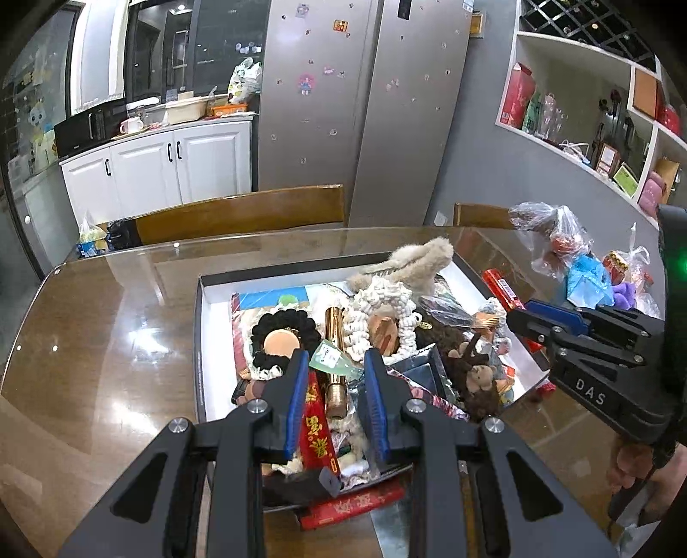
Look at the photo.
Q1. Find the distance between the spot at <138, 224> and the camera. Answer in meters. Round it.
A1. about 0.36 meters

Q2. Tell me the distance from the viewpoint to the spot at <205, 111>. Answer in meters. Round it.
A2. about 1.20 meters

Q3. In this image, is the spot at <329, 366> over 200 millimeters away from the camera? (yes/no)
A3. no

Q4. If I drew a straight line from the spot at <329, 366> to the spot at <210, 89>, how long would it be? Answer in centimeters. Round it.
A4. about 187 centimeters

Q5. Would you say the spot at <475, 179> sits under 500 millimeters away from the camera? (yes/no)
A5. no

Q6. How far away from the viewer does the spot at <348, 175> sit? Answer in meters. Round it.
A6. about 1.13 meters

